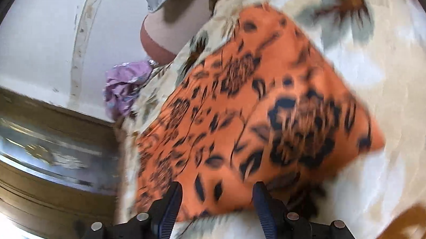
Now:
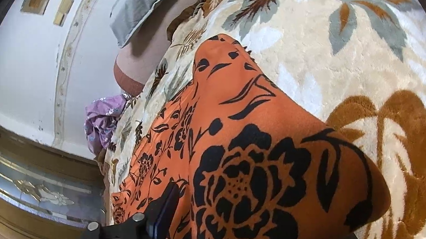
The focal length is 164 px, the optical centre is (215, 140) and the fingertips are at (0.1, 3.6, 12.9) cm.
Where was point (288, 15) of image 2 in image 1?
[390, 53]
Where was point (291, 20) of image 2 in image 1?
[394, 64]
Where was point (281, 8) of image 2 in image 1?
[379, 36]
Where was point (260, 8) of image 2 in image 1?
[349, 17]
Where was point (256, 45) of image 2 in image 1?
[348, 74]
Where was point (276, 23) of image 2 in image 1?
[376, 57]
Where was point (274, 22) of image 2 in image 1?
[374, 53]
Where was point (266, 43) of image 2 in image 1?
[362, 79]
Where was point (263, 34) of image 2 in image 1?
[360, 64]
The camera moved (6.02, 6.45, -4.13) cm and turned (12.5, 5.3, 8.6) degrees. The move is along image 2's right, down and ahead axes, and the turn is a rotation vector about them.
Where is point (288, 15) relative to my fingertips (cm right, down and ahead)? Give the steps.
Match in image 1: (390, 53)
Lens distortion: too large to triangulate
Estimated depth ≈ 14.5 cm
Right of the camera ≈ 9.1 cm
Down from the camera ≈ -15.8 cm
From the fingertips = (right, down, depth) − fingertips = (9.1, -15.8, 14.5) − (0.1, 3.6, 12.9) = (9.0, -19.4, 1.6) cm
Between the fingers? no
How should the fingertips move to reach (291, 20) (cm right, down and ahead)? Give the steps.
Match in image 1: (394, 64)
Lens distortion: too large to triangulate
Estimated depth ≈ 14.0 cm
Right of the camera ≈ 9.0 cm
Down from the camera ≈ -14.2 cm
From the fingertips = (right, down, depth) − fingertips = (9.0, -14.2, 14.0) − (0.1, 3.6, 12.9) = (8.9, -17.8, 1.1) cm
Between the fingers? no
